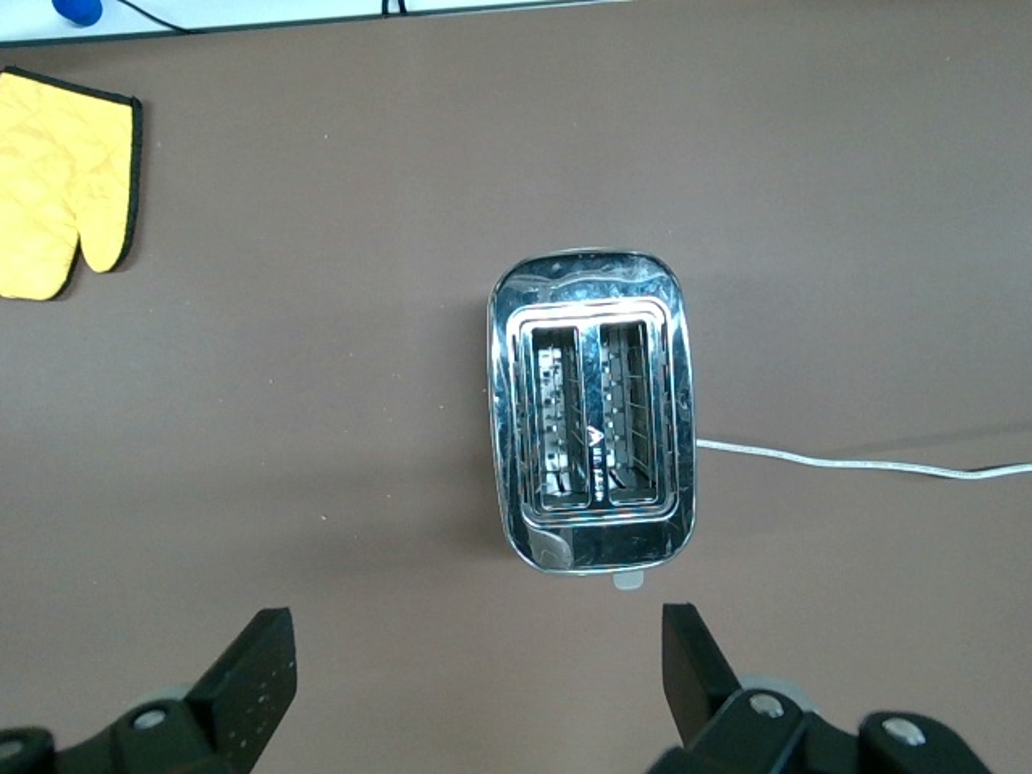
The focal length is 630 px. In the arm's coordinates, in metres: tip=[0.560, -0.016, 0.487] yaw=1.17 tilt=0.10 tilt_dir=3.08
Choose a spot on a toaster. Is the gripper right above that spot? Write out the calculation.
Toaster: pixel (594, 411)
Where the gripper would land: (515, 458)
Gap right in the image ~ 0.060 m
Gap up in the image ~ 0.035 m
Image right, in the arm's axes = (cos(yaw), sin(yaw)) = (cos(1.17), sin(1.17)) = (0.390, 0.921)
Image up, in the arm's axes = (-sin(yaw), cos(yaw)) = (-0.921, 0.390)
Move = gap right * image right + gap up * image up = 0.060 * (0.390, 0.921) + 0.035 * (-0.921, 0.390) = (-0.009, 0.069) m
Target = tip + move = (0.560, -0.016) + (-0.009, 0.069) = (0.551, 0.053) m
Distance to move = sqrt((-0.009)**2 + 0.069**2) = 0.070 m
Lined up (within 0.02 m)? 0.070 >= 0.02, so no
